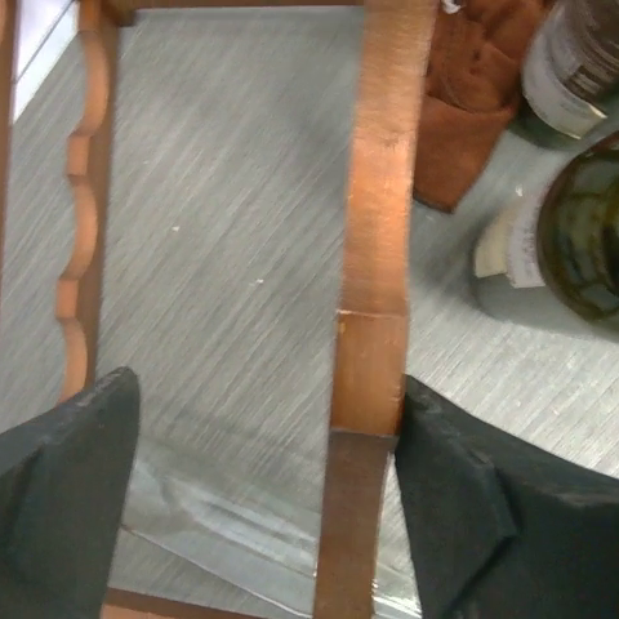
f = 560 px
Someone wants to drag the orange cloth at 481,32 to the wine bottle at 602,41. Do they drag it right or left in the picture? right
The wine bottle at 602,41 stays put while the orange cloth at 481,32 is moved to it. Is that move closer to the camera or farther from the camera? closer
